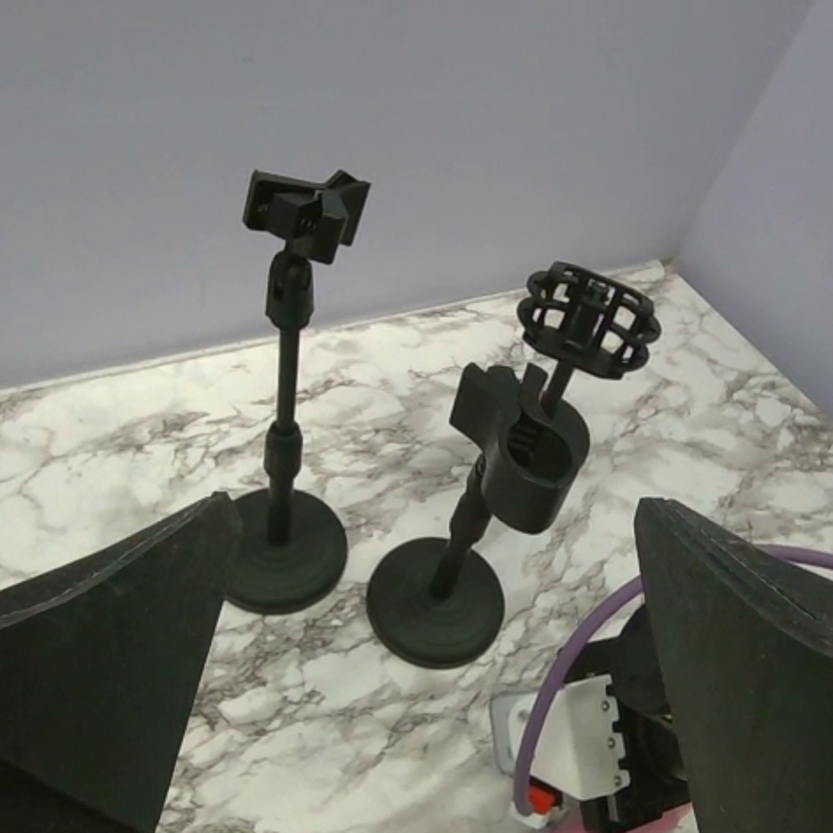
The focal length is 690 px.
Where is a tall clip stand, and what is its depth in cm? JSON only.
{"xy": [435, 597], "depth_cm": 53.5}
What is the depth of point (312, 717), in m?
0.474
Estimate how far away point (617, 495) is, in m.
0.674
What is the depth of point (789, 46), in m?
0.800
